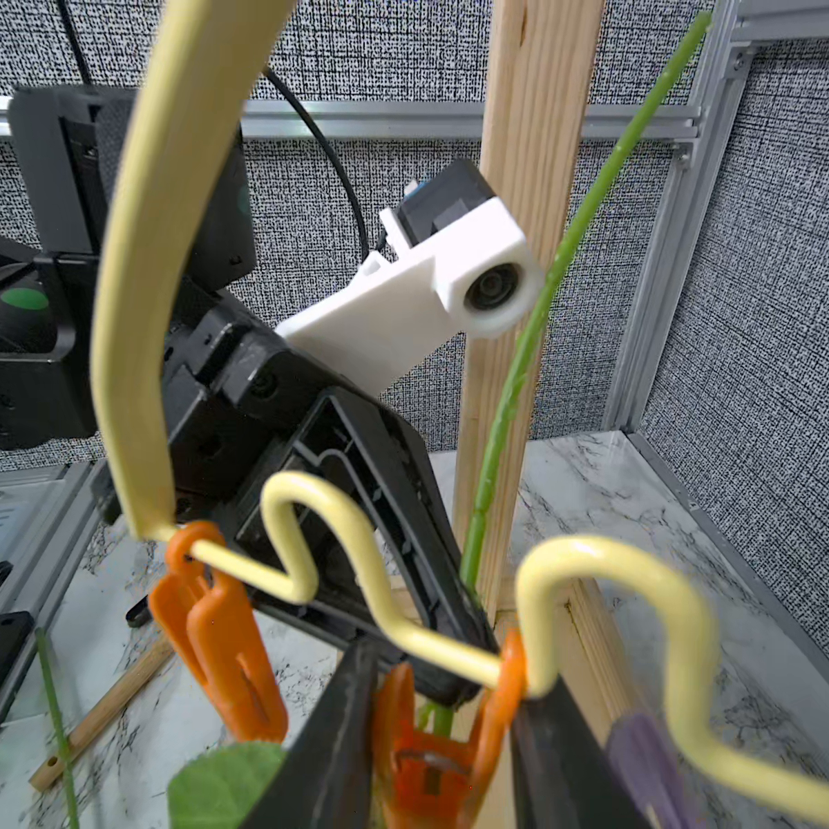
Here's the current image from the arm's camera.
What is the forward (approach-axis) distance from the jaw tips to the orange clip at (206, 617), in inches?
0.7 inches.

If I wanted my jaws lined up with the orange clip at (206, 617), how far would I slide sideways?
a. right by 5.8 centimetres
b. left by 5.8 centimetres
b.

